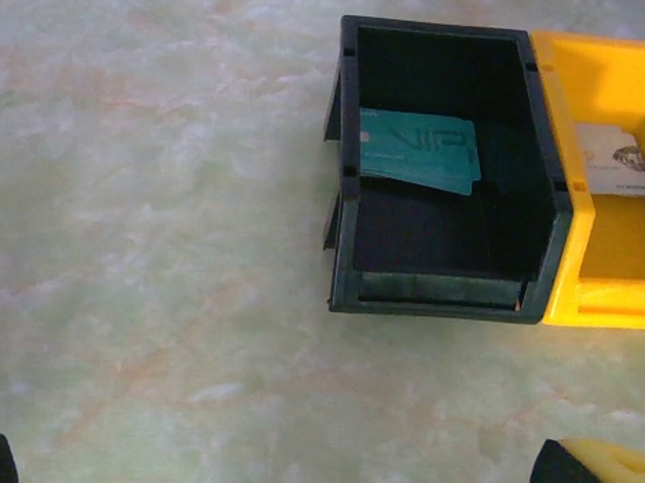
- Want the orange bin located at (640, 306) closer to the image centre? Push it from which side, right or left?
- Right
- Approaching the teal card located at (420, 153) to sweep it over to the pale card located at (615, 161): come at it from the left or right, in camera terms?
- Left
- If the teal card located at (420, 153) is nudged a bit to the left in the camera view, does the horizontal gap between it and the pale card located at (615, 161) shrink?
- No
